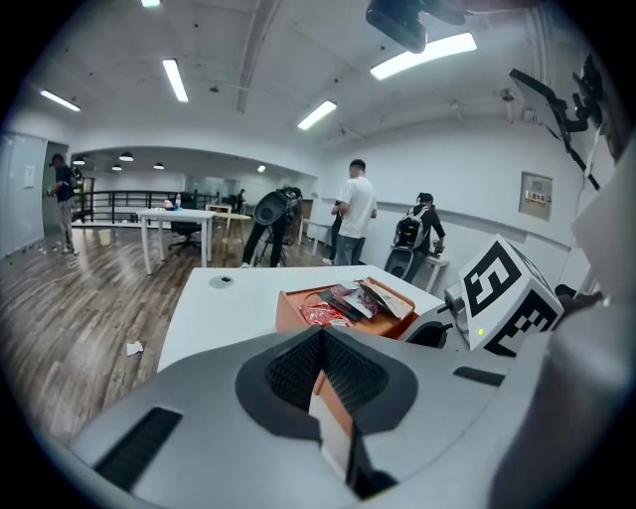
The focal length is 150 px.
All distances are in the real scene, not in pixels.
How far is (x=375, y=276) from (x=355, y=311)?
0.45m

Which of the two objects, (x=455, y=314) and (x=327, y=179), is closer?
(x=455, y=314)

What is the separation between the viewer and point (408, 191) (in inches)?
94.40

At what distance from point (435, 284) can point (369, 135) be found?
3561mm

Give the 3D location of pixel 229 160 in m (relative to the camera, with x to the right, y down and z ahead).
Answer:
(-2.874, -2.902, 3.866)

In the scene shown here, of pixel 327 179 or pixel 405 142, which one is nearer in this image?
pixel 405 142

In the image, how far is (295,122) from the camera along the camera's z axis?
324.3 cm

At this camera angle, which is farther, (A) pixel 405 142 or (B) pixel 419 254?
(A) pixel 405 142

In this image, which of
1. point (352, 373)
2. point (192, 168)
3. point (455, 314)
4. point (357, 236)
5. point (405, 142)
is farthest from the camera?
point (192, 168)

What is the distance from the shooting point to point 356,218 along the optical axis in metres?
1.58

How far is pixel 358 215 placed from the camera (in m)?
1.57

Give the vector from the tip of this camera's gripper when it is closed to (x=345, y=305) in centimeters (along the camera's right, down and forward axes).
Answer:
(3.2, 3.3, 12.4)

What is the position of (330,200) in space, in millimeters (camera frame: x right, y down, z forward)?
(297, -1547, 4296)

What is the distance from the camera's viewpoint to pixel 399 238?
1.76 metres

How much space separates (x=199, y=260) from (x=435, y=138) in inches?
170.18

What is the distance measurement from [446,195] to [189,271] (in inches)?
150.31

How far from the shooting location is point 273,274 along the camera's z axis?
1.507ft

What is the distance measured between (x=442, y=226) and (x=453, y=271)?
0.73 m

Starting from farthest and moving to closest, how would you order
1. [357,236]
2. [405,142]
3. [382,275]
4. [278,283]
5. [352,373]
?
[405,142], [357,236], [382,275], [278,283], [352,373]

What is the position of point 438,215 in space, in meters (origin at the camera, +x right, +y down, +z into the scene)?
(1.912, -0.604, 2.025)

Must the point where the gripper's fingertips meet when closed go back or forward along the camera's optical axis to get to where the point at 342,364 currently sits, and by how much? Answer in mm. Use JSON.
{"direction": "back", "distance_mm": 31}

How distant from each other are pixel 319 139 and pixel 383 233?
339.6 centimetres

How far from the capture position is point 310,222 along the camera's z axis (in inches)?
141.73

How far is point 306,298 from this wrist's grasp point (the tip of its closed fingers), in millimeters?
142

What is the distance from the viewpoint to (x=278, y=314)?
23.8cm

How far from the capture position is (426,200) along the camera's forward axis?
1.66 metres

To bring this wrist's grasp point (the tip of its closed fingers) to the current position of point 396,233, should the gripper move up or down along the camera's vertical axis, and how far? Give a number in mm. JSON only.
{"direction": "up", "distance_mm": 304}
